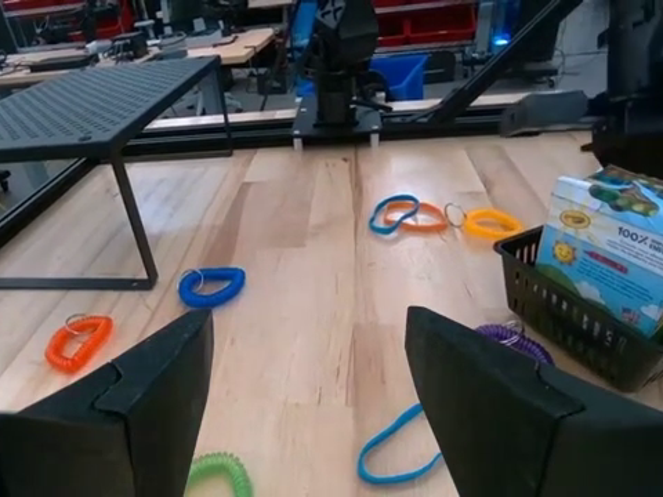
[request] Moving forward 280mm along where it's aimed, does the hand stay short of the box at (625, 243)?
Options: No | Yes
[reply] No
[request] Would the gripper have to move left or right to meet the box?
Options: left | right
[reply] right
